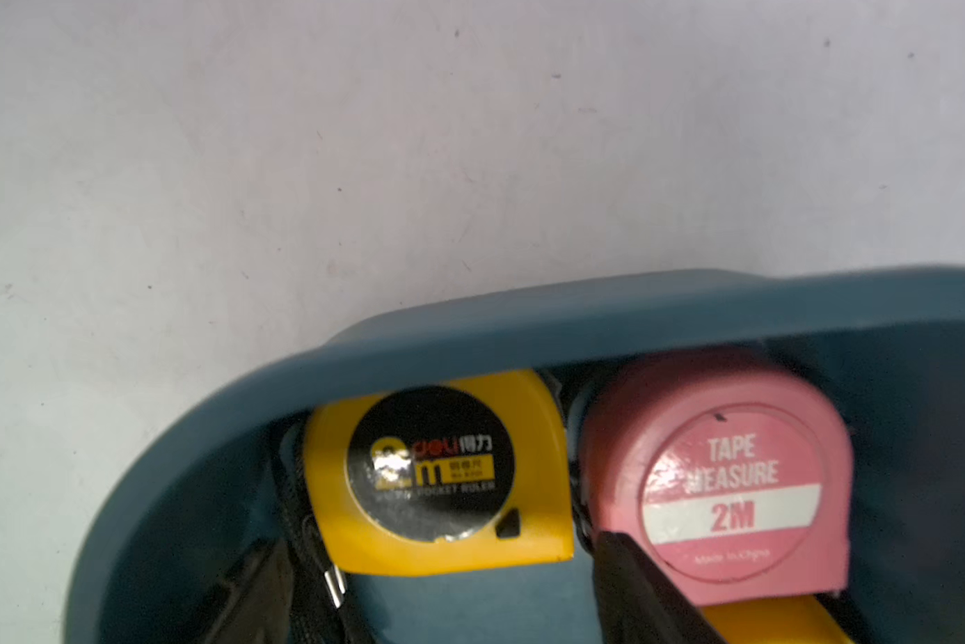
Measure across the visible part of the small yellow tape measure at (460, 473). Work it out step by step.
Actual size ≈ 5.3 cm
Opposite edges: (308, 490), (566, 462)
Size in the image = √((566 - 308)² + (490 - 462)²) = 260 px
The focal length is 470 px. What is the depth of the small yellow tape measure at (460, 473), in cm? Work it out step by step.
Depth = focal length × actual size / size in the image = 470 × 5.3 / 260 = 9.6 cm
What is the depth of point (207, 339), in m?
0.121
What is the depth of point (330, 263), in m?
0.116
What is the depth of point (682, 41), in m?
0.104
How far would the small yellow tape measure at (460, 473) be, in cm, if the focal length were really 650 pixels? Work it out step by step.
Depth = focal length × actual size / size in the image = 650 × 5.3 / 260 = 13.2 cm
